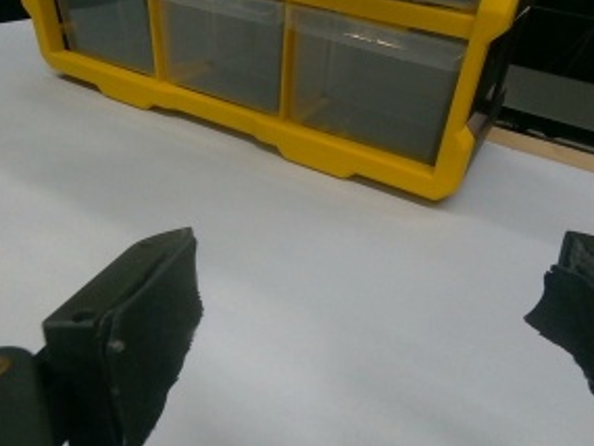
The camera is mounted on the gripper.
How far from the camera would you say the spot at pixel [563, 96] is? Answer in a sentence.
Seen from the camera, the spot at pixel [563, 96] lies at a depth of 141.5 centimeters.
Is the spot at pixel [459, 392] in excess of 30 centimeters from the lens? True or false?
false
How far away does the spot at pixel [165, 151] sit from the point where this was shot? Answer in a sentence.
The spot at pixel [165, 151] is at a depth of 34.2 centimeters.
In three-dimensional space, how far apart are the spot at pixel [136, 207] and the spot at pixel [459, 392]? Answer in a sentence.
Taking depth into account, the spot at pixel [136, 207] and the spot at pixel [459, 392] are 20.8 centimeters apart.
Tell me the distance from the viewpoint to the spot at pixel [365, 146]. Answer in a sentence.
The distance from the camera to the spot at pixel [365, 146] is 31.3 centimeters.
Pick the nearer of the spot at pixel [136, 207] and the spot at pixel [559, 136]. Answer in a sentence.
Of the spot at pixel [136, 207] and the spot at pixel [559, 136], the shallower in depth is the spot at pixel [136, 207].
